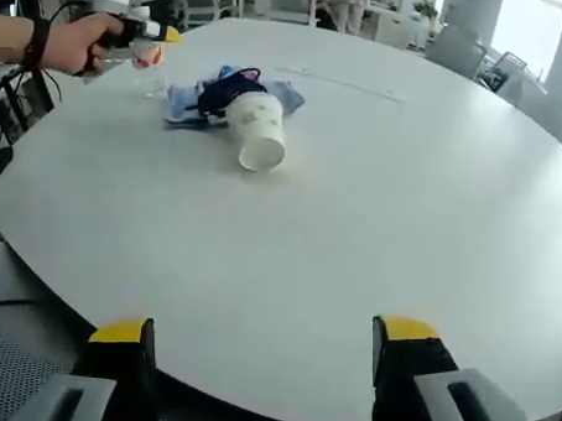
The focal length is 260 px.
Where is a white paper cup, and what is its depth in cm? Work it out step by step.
Location: (255, 112)
Endpoints: (234, 132), (281, 130)
Apparent size = √((281 − 234)² + (132 − 130)²) = 47 px
True size ≈ 5.3 cm
Depth = focal length × true size / apparent size = 260 × 5.3 / 47 = 29.3 cm
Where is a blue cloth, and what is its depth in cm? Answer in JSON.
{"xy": [181, 97], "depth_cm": 38.7}
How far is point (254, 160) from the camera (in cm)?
29.1
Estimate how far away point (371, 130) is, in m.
0.377
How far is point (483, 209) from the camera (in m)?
0.282
